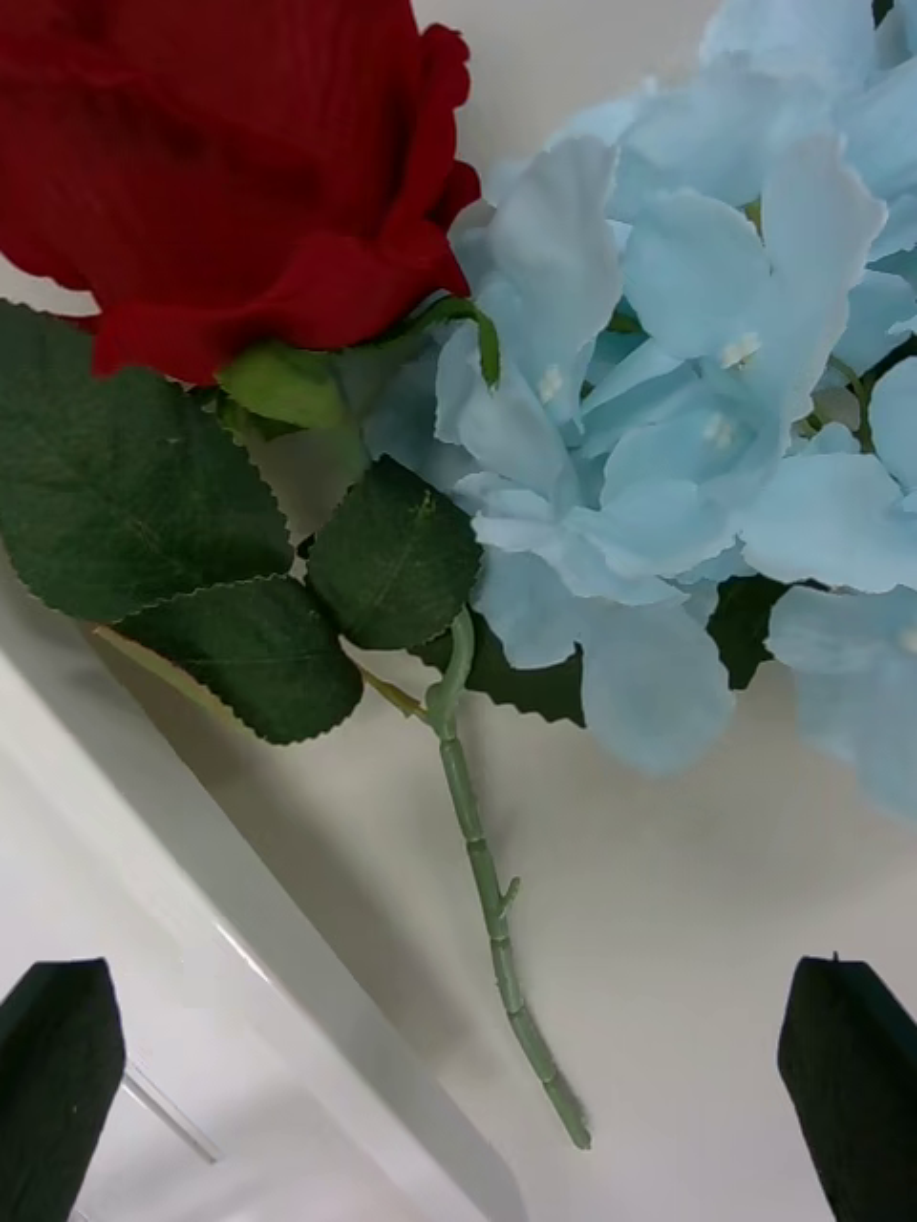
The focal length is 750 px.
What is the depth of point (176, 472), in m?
0.122
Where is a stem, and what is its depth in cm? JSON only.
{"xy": [440, 701], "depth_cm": 16.8}
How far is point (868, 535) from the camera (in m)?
0.099
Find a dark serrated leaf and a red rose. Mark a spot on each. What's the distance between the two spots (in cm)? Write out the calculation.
Dark serrated leaf: at (276, 655), depth ≈ 14.2 cm
Red rose: at (239, 121), depth ≈ 9.2 cm
Offset in the image plane ≈ 7.0 cm
Depth offset = 14.2 - 9.2 = 5.0 cm
Distance = √(offset in the image plane² + depth offset²) = √(7.0² + 5.0²) = 8.6 cm
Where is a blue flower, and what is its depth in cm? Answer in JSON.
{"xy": [854, 676], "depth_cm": 11.6}
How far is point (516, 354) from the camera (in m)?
0.119
